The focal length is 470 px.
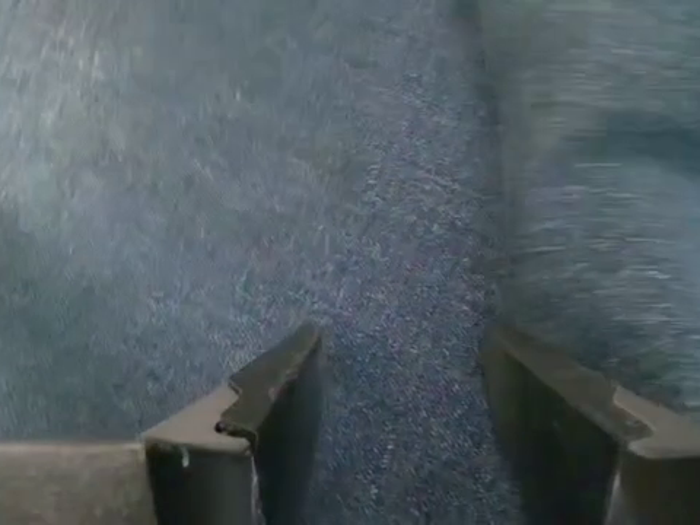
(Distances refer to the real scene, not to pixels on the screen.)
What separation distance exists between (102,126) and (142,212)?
28 mm

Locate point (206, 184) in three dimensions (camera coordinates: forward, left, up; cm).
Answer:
(12.2, 3.7, 2.0)

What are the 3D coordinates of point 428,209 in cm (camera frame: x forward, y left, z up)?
(11.4, -1.9, 1.3)

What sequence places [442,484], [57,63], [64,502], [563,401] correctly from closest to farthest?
[64,502], [563,401], [442,484], [57,63]

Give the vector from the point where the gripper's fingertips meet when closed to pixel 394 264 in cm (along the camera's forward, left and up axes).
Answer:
(0.3, 0.2, 1.8)

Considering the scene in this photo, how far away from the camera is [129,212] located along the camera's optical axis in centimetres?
12.3

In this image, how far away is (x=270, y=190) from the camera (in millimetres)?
120

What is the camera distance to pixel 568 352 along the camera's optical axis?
98 millimetres

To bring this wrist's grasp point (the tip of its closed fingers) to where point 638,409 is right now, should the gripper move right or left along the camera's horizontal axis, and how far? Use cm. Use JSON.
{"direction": "right", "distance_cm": 2.9}

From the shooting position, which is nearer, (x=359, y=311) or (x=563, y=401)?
(x=563, y=401)

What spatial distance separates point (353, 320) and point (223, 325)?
0.031 meters

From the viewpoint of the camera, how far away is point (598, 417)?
0.064m

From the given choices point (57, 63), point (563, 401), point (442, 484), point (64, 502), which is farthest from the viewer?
point (57, 63)

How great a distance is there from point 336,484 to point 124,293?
6.9cm

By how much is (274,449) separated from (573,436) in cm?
4.3

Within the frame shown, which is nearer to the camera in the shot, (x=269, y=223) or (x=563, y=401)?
(x=563, y=401)

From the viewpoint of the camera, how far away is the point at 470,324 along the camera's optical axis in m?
0.106

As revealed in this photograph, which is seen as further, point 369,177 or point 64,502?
point 369,177

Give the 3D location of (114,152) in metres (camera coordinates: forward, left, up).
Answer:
(0.127, 0.063, 0.029)

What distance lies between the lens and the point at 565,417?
2.77 inches

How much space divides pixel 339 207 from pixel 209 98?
48mm

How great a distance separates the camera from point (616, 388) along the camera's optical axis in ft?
0.236

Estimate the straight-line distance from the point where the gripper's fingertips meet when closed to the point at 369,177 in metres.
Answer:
0.042

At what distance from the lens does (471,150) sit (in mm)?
117

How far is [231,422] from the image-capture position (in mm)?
63

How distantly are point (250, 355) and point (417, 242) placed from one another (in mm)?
47

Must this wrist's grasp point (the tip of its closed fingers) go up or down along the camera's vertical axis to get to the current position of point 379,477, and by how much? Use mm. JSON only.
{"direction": "down", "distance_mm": 27}
